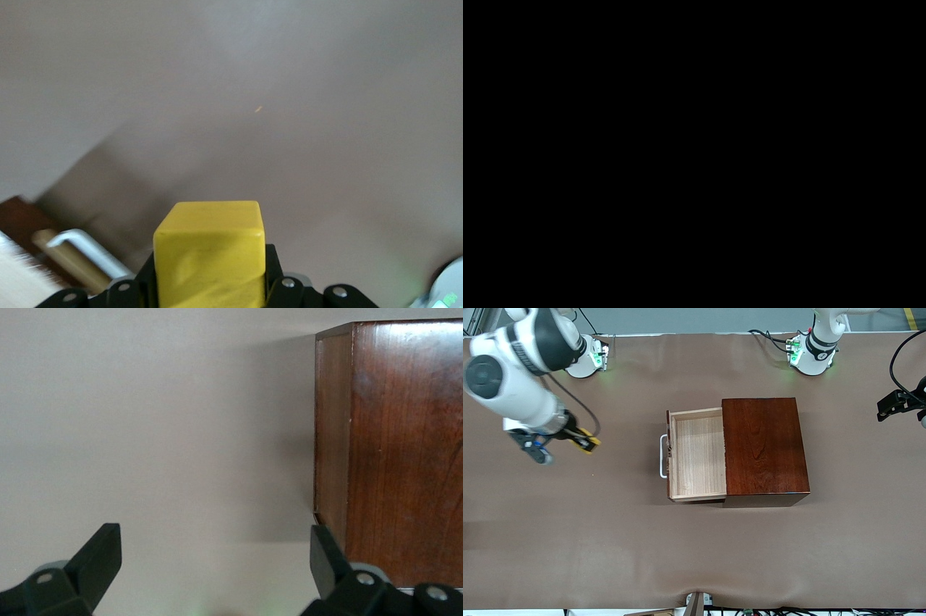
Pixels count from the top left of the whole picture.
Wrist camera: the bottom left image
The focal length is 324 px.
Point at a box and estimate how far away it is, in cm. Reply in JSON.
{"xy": [412, 449], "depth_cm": 38.4}
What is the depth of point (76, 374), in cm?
60.8
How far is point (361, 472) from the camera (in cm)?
39.2
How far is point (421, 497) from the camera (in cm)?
39.4
